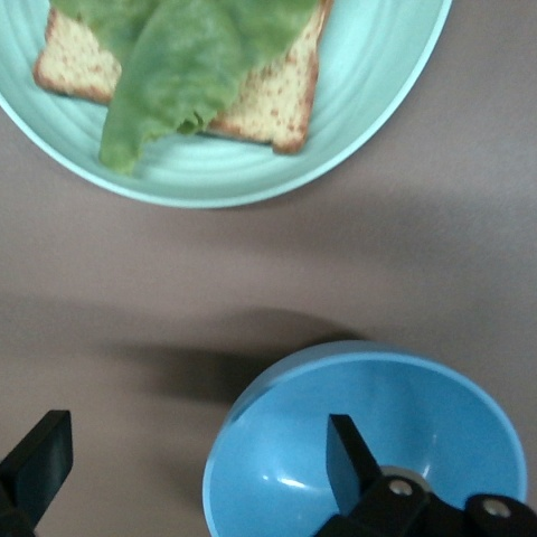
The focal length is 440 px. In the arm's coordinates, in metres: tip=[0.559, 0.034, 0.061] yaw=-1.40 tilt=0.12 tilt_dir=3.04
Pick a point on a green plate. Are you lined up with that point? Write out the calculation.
Green plate: at (378, 41)
Where the gripper would land: (211, 364)
Offset right in the picture ≈ 0.076 m
Offset up in the picture ≈ 0.152 m
Picture right, in the arm's axes = (cos(yaw), sin(yaw)) = (cos(-1.40), sin(-1.40)) = (0.170, -0.985)
Picture up, in the arm's axes = (-sin(yaw), cos(yaw)) = (0.985, 0.170)
Move = offset right × picture right + offset up × picture up = 0.076 × (0.170, -0.985) + 0.152 × (0.985, 0.170) = (0.163, -0.049) m
Goal = tip + move = (0.559, 0.034) + (0.163, -0.049) = (0.722, -0.015) m
Distance to move = √(0.163² + (-0.049)²) = 0.170 m
Lined up (within 0.02 m)? 0.170 ≥ 0.02, so no
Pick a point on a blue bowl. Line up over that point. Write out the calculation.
Blue bowl: at (426, 422)
Where the gripper would land: (211, 364)
Offset right in the picture ≈ 0.108 m
Offset up in the picture ≈ -0.026 m
Picture right, in the arm's axes = (cos(yaw), sin(yaw)) = (cos(-1.40), sin(-1.40)) = (0.170, -0.985)
Picture up, in the arm's axes = (-sin(yaw), cos(yaw)) = (0.985, 0.170)
Move = offset right × picture right + offset up × picture up = 0.108 × (0.170, -0.985) + (-0.026) × (0.985, 0.170) = (-0.007, -0.111) m
Goal = tip + move = (0.559, 0.034) + (-0.007, -0.111) = (0.552, -0.077) m
Distance to move = √((-0.007)² + (-0.111)²) = 0.111 m
Lined up already (within 0.02 m)? 0.111 ≥ 0.02, so no
